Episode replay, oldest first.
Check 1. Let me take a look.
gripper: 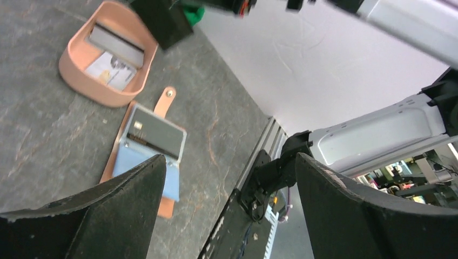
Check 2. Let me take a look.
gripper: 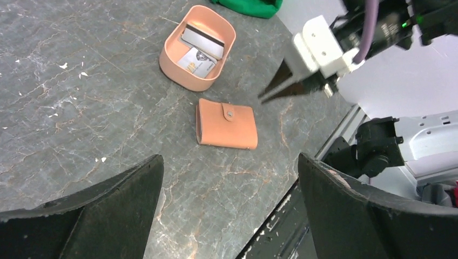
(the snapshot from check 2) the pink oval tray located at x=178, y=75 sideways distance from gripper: 83 mm left
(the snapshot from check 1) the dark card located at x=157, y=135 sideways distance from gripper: 110 mm left
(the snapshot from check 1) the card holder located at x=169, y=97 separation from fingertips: 286 mm
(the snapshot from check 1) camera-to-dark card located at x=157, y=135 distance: 351 mm
